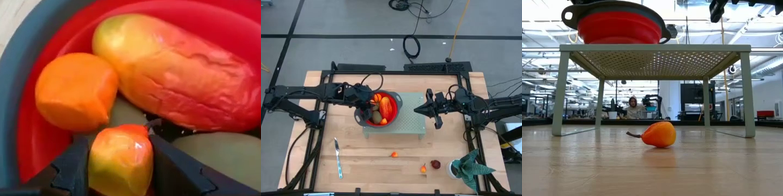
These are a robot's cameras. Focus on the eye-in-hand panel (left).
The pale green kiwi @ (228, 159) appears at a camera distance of 0.132 m.
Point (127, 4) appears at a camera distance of 0.143 m.
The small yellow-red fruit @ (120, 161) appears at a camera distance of 0.087 m.
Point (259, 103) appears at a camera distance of 0.150 m.
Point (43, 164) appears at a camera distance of 0.112 m.
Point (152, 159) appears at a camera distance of 0.095 m.
